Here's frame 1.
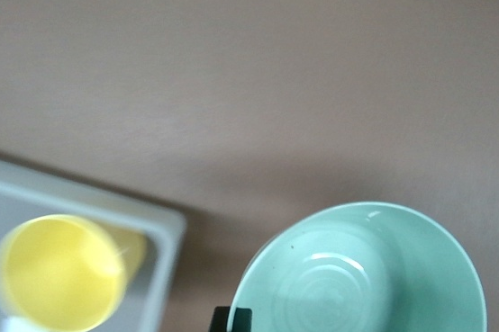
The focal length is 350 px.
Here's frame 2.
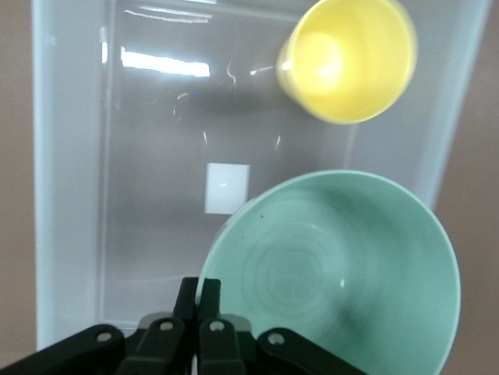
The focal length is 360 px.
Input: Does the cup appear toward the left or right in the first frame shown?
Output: left
